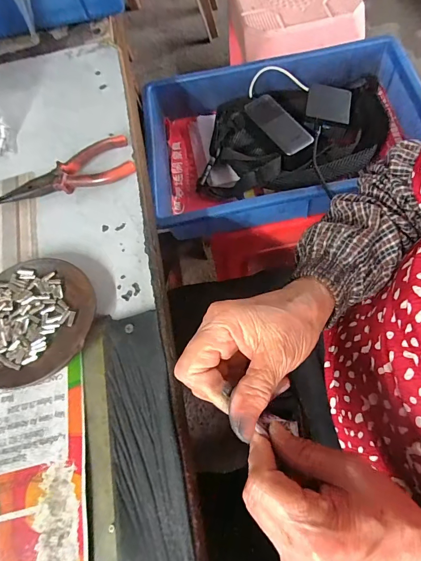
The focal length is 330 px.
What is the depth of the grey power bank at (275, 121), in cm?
53.9
